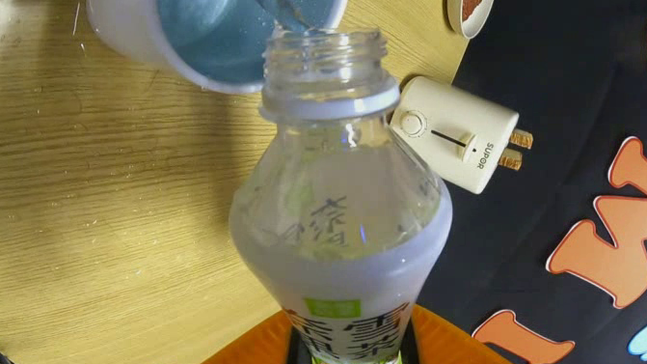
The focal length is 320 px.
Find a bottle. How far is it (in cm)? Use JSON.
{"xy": [340, 204], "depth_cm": 6.6}
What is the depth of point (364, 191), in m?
0.067
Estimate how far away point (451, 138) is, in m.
0.356
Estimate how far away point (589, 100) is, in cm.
47.9
